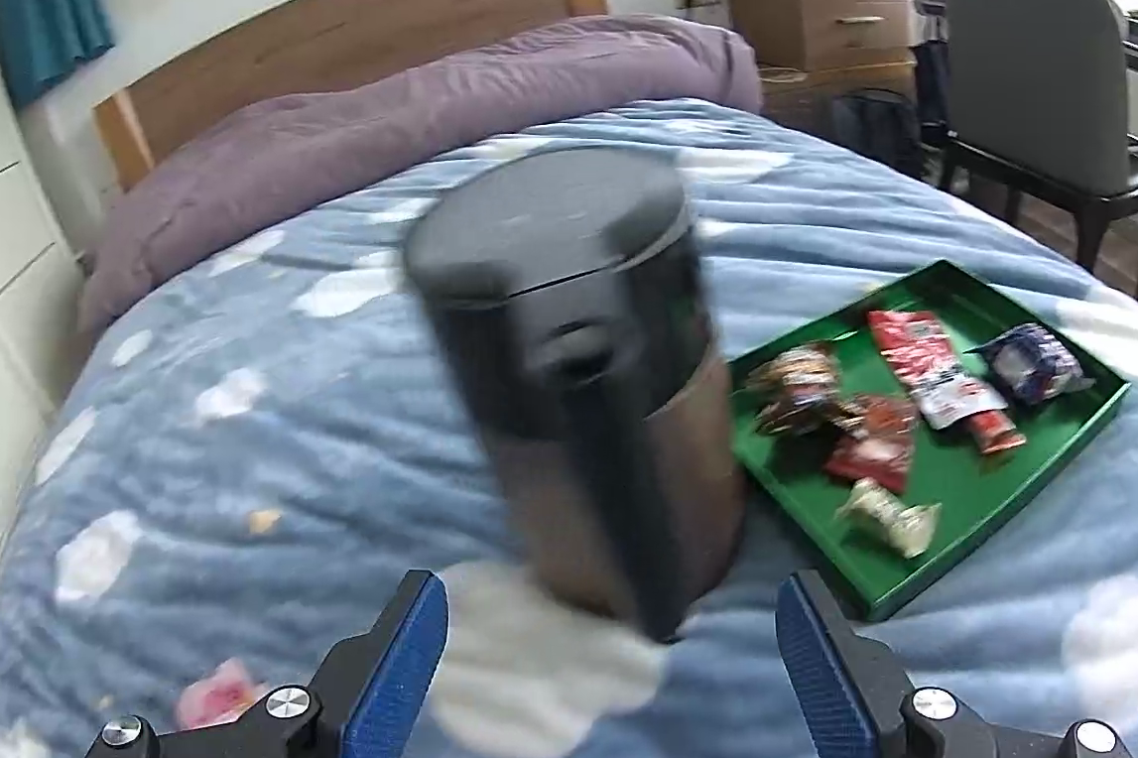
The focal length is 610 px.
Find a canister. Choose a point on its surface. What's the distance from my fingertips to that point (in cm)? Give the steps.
Where the fingertips would meet: pixel (605, 583), depth ≈ 13.1 cm
Canister: pixel (594, 390), depth ≈ 16.2 cm
Ahead = object depth - fingertip depth = 16.2 - 13.1 = 3.1 cm
Right of the fingertips ≈ -0.3 cm
Down from the fingertips ≈ -4.4 cm
Straight-line distance = √(ahead² + right² + down²) = √(3.1² + (-0.3)² + (-4.4)²) = 5.4 cm
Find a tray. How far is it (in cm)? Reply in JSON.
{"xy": [944, 558], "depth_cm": 30.4}
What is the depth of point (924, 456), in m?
0.387
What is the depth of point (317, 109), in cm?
121.1
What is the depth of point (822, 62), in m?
1.521
